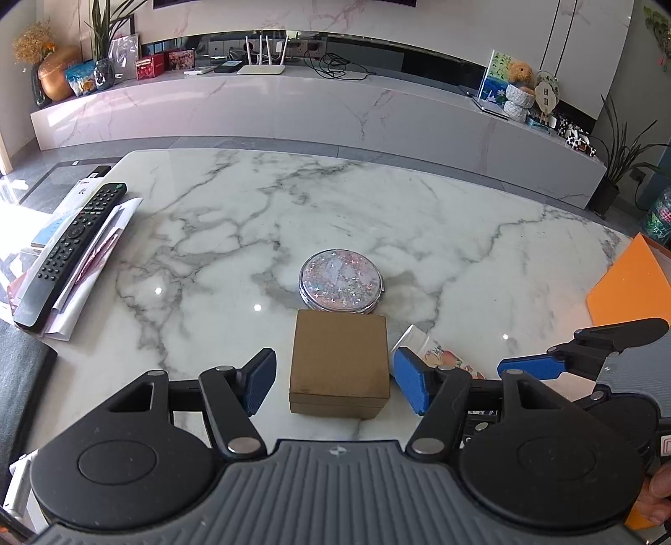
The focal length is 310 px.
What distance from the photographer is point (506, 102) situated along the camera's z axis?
3.846 ft

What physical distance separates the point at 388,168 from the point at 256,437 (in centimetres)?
42.6

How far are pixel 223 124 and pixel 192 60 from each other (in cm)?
47.6

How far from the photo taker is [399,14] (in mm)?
1001

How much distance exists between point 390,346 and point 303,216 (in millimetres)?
170

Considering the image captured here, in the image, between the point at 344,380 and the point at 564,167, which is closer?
the point at 344,380

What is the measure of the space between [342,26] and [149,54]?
41.46 inches

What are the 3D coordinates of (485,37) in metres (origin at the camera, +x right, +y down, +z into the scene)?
(0.687, -1.129, 1.006)

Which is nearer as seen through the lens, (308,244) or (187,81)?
(308,244)

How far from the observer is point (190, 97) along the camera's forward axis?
1142 millimetres

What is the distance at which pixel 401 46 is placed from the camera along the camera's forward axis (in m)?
1.17

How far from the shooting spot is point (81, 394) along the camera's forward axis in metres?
0.17

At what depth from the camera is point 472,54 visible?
109.2 centimetres

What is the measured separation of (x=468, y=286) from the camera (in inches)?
11.64

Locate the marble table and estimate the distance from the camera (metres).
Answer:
[210,235], 0.302 metres

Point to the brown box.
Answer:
(340, 365)

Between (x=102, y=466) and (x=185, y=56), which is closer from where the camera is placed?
(x=102, y=466)

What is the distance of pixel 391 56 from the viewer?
1224mm

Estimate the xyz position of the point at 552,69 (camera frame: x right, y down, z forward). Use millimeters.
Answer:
(1085, -1062, 1025)
